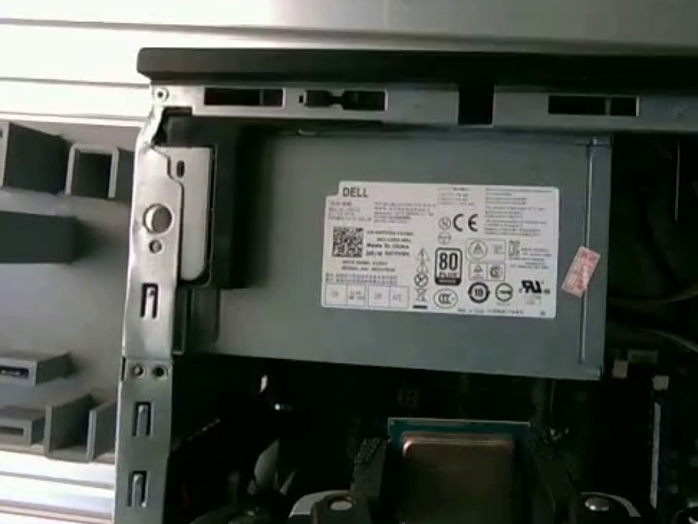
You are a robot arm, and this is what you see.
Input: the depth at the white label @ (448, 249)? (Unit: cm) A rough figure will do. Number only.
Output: 19
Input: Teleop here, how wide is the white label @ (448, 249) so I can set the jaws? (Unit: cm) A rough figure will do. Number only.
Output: 4
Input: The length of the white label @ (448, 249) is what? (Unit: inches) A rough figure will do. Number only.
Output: 3
